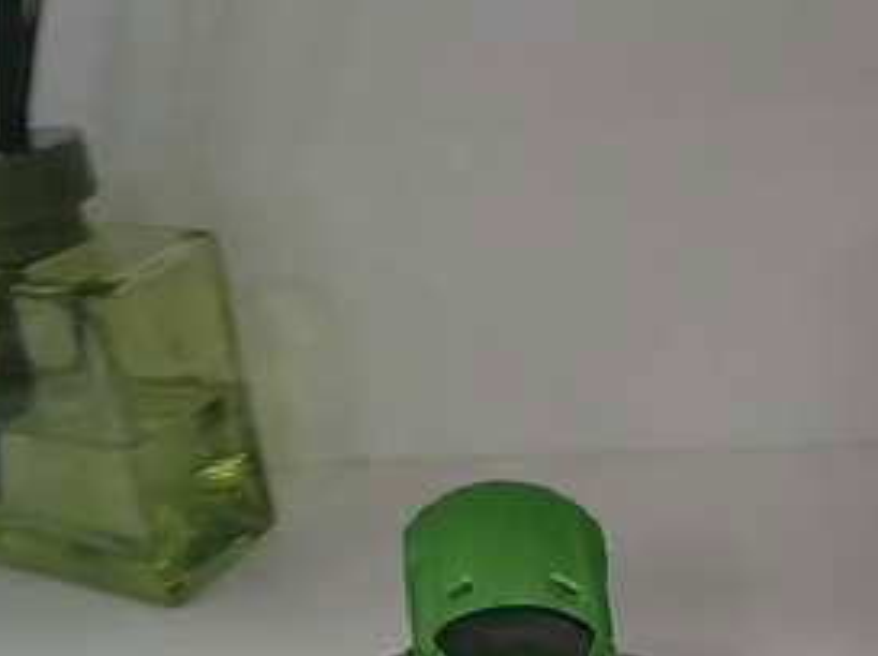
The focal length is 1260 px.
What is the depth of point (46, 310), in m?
0.306
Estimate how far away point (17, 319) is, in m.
0.314
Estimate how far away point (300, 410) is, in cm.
38.5
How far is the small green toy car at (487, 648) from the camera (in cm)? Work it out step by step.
True span ≈ 3.4 cm
Edge pixels: (412, 652), (612, 643)
Span in pixels = √((612 - 412)² + (652 - 643)²) = 200 px
Distance from the camera = focal length · true span / span in pixels = 1260 · 3.4 / 200 = 21.4 cm
